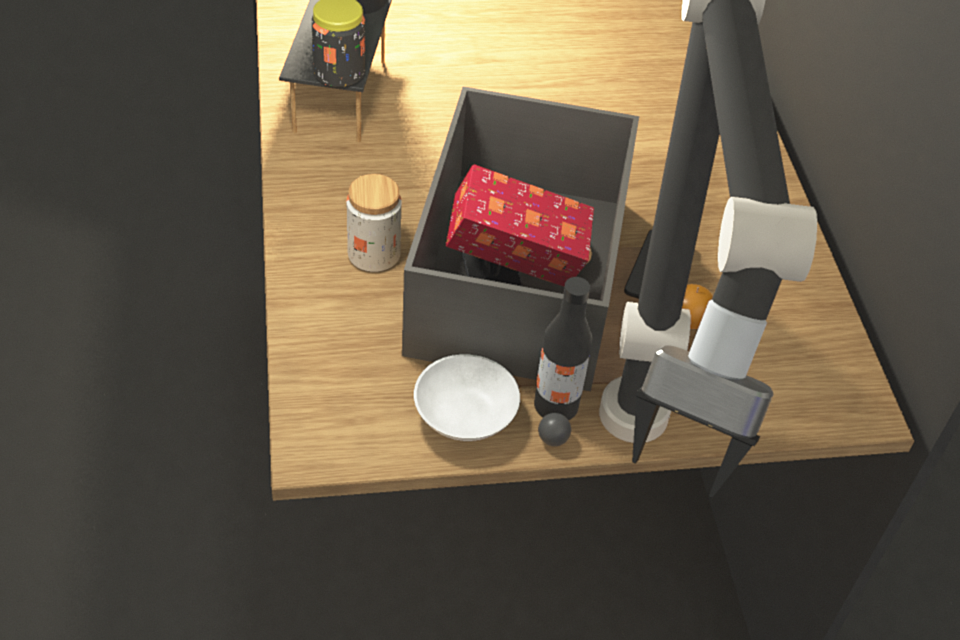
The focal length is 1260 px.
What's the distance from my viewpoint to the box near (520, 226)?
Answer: around 1.59 m
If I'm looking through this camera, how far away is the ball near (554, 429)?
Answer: around 1.59 m
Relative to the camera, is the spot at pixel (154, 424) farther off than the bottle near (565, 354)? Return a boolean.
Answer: true
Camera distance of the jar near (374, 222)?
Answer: around 1.72 m
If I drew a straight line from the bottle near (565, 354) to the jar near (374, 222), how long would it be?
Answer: around 0.36 m
